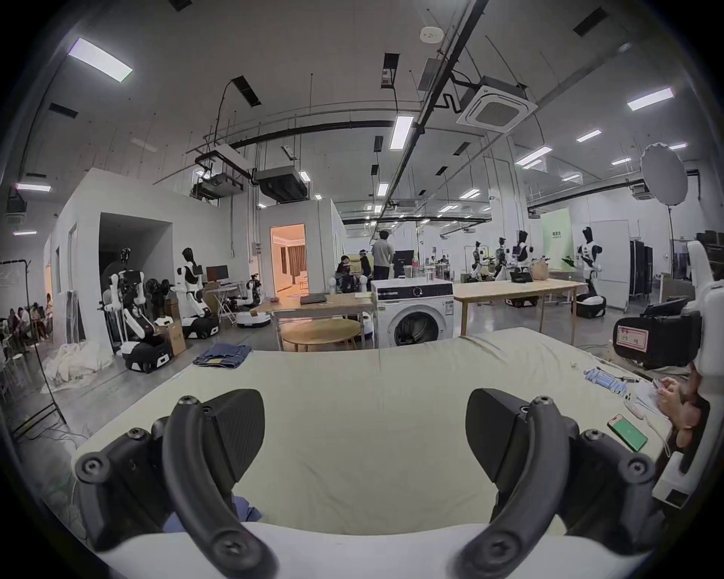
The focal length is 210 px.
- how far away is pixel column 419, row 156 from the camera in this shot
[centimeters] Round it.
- Roughly 731 centimeters from the viewpoint.
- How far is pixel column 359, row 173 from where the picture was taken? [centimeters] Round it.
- The depth is 864 centimeters.
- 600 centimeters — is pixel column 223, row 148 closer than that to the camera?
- yes
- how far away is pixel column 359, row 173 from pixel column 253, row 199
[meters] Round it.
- Close to 5.01 meters.
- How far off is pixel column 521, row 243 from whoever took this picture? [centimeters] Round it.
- About 359 centimeters.
